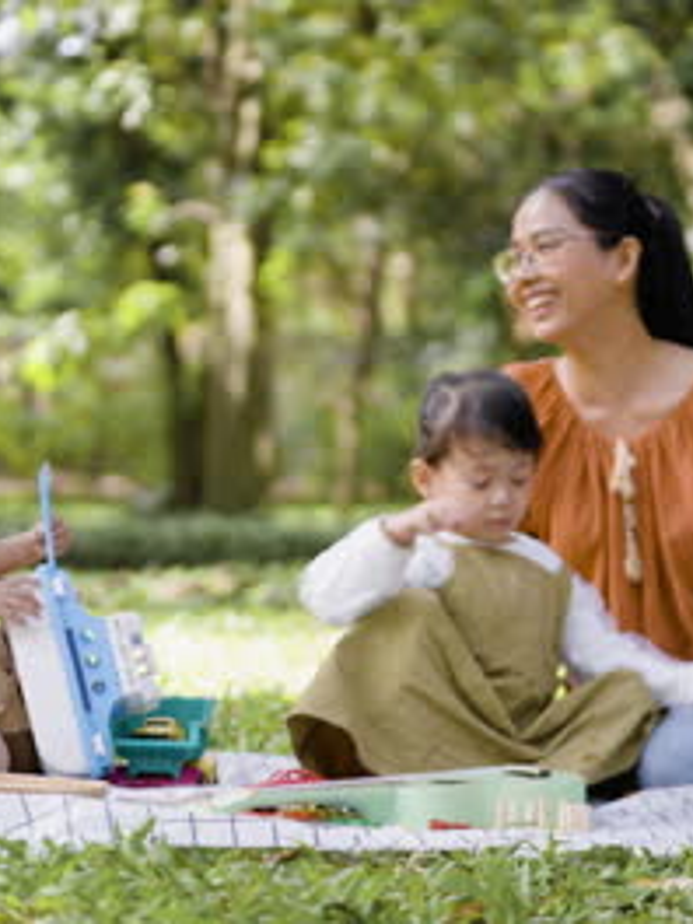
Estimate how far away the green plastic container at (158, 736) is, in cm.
333.4
